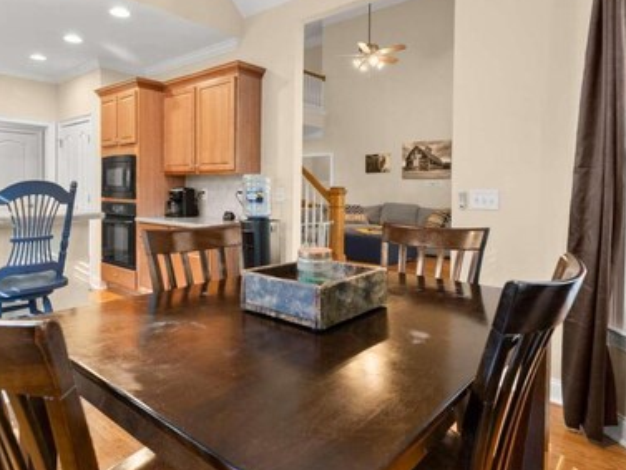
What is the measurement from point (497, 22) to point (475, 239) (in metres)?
1.60

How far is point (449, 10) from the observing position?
7259mm

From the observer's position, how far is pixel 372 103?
837 centimetres

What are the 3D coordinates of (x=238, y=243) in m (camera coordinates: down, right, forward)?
(0.03, -0.32, 1.84)

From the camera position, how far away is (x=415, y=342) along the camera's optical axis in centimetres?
109

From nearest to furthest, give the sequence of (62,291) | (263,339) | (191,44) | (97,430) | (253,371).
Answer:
(253,371) → (263,339) → (97,430) → (62,291) → (191,44)

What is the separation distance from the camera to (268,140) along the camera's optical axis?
4049 mm

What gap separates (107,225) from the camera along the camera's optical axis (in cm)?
483

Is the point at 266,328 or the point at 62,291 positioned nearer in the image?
the point at 266,328

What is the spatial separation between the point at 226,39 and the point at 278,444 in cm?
423

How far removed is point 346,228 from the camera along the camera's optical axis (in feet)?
23.1

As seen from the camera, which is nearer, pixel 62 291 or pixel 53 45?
pixel 62 291

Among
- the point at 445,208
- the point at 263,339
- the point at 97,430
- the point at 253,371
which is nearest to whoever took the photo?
the point at 253,371

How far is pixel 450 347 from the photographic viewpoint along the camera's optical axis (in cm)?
107

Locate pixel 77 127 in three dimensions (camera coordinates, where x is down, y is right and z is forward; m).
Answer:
(-1.37, -2.99, 5.20)

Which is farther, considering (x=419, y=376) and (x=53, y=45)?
(x=53, y=45)

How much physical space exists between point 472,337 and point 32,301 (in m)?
1.97

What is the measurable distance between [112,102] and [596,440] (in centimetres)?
490

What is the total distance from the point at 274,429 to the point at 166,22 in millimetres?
3863

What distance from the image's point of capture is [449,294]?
1.58 m

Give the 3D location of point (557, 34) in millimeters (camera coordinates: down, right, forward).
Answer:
(-1129, 1344, 2504)

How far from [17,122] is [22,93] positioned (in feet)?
1.25

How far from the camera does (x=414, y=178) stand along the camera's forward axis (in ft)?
26.1
